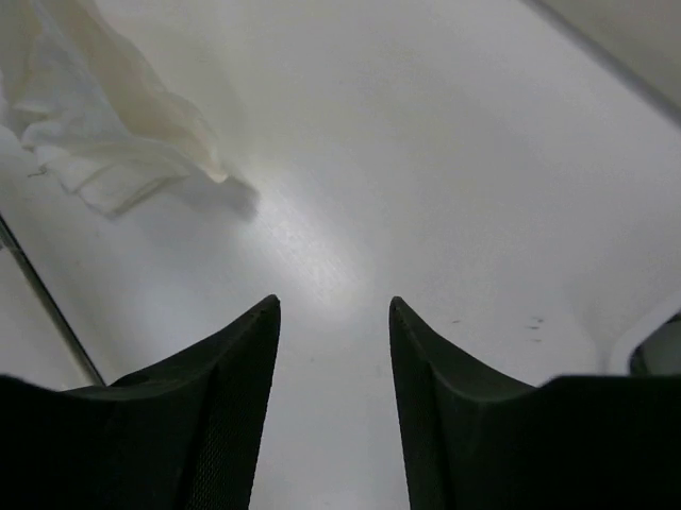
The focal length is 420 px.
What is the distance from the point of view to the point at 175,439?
6.3cm

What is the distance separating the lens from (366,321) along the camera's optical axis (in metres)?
0.461

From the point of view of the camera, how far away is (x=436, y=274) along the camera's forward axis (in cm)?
46.9

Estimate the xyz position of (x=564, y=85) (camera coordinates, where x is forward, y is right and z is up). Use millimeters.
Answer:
(519, 269, 209)

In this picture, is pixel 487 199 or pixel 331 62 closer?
pixel 487 199

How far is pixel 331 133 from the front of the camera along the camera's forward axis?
52.3 cm

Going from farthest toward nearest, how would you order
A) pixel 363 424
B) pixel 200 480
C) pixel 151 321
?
pixel 151 321
pixel 363 424
pixel 200 480

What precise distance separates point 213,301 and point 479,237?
0.313 metres

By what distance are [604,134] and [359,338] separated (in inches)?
15.06

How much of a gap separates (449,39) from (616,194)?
286 millimetres

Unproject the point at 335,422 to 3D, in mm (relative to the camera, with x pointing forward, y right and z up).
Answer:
(438, -15, -179)

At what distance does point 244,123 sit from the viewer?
536 millimetres

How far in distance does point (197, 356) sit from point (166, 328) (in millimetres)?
428

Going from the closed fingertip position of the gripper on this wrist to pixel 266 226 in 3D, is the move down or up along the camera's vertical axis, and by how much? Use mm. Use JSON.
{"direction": "up", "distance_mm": 49}

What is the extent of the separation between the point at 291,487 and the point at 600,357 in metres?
0.349

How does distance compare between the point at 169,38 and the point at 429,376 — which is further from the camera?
the point at 169,38

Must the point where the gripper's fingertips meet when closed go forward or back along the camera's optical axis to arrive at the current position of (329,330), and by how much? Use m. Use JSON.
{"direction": "forward", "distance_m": 0.312}

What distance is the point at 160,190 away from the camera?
0.520 m

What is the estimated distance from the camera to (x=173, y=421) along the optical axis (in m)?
0.062

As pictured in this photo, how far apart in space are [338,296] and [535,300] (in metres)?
0.216

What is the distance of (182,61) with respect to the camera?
1.863 ft

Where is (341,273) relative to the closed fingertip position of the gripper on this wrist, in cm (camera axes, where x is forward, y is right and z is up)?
(32.8, -0.4, -0.6)

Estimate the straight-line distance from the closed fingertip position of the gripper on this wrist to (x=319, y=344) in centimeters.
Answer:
32.1

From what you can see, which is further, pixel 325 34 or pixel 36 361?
pixel 325 34

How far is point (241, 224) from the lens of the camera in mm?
501

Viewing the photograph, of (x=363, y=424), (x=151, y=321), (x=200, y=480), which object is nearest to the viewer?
(x=200, y=480)

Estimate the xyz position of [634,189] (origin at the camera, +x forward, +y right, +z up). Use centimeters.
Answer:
(47.8, 33.0, 7.2)
